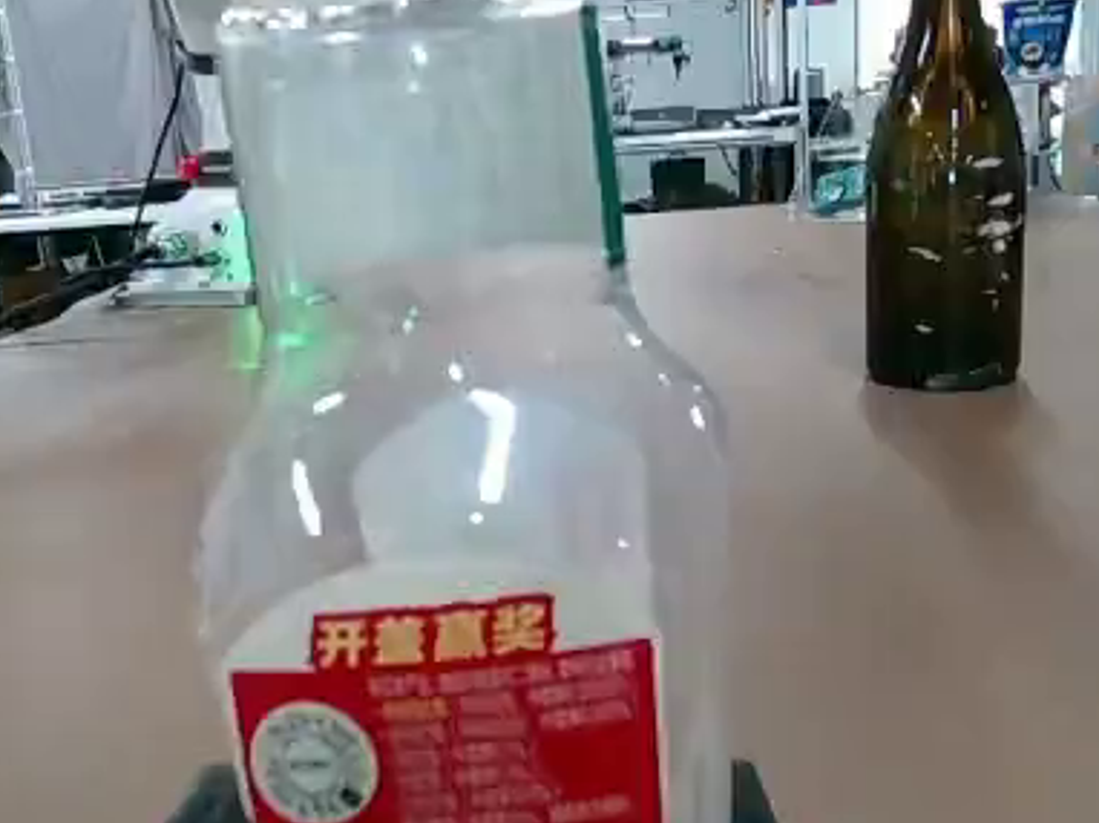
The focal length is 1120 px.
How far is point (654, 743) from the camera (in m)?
0.11
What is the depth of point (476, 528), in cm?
10.7
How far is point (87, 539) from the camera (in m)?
0.48
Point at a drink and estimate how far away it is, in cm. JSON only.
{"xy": [464, 525], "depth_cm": 10.7}
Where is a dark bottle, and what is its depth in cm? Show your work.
Location: (950, 182)
Opposite edges: (885, 107), (1015, 110)
Apparent size = √((1015 - 885)² + (110 - 107)²) = 130 px
True size ≈ 6.8 cm
Distance from the camera = focal length · true size / apparent size = 1120 · 6.8 / 130 = 58.6 cm
